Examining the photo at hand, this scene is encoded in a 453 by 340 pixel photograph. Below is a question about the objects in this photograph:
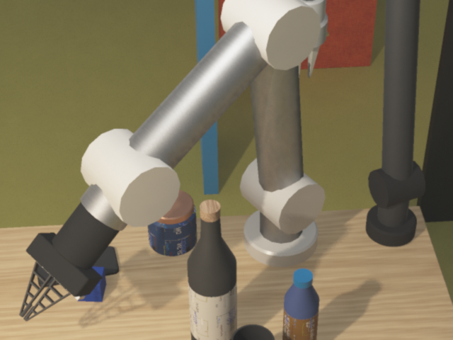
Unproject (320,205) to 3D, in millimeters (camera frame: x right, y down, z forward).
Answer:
(165, 63, 1632)

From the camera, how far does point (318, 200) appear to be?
1.621 m

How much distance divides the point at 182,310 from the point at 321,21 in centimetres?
62.0

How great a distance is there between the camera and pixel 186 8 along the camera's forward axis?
3.866m

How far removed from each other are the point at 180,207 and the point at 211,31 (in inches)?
40.38

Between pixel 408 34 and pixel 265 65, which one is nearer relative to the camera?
pixel 265 65

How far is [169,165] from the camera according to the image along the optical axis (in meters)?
1.355

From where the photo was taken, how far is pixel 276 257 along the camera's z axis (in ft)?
5.410

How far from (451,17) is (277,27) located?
3.875 ft

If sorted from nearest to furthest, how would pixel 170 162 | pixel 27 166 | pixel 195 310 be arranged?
pixel 170 162 → pixel 195 310 → pixel 27 166

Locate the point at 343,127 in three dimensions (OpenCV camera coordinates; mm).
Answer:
(407, -149, 3222)

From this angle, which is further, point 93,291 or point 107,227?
point 93,291

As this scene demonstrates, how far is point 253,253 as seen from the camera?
167.5cm

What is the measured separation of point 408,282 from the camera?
1634 mm

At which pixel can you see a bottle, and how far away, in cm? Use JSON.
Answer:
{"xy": [211, 280], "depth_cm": 138.8}

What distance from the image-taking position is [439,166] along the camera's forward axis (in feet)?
8.853

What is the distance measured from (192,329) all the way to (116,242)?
0.300 meters

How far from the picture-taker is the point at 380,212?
1694mm
